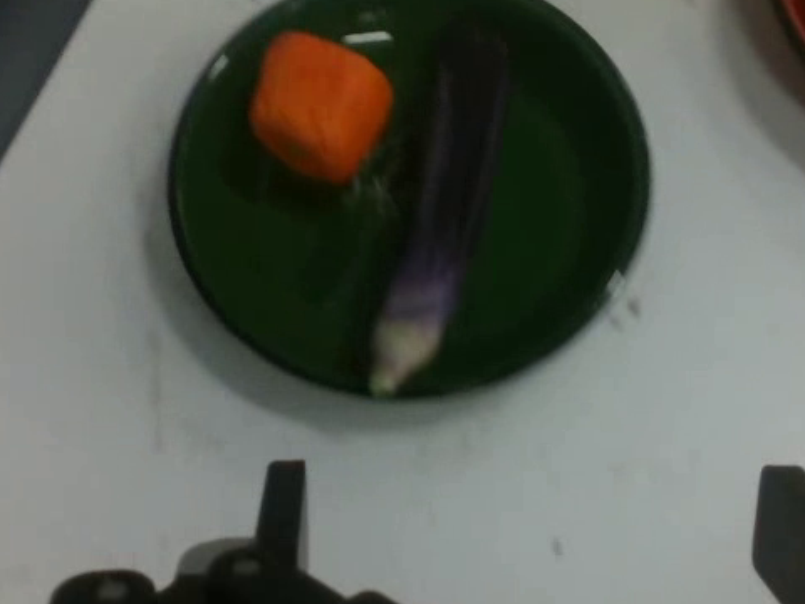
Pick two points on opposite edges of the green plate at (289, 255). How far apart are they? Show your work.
Physical span ≈ 21.6 cm
Edges: (170, 181), (648, 181)
Span in pixels = 648 − 170 = 478 px
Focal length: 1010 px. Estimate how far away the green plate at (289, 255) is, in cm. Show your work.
Depth = focal length × physical span ÷ span in pixels = 1010 × 21.6 ÷ 478 = 45.6 cm
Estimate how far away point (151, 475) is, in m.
0.45
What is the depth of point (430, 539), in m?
0.43
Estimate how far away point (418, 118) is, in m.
0.49
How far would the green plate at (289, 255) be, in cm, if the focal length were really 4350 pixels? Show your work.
Depth = focal length × physical span ÷ span in pixels = 4350 × 21.6 ÷ 478 = 196.6 cm
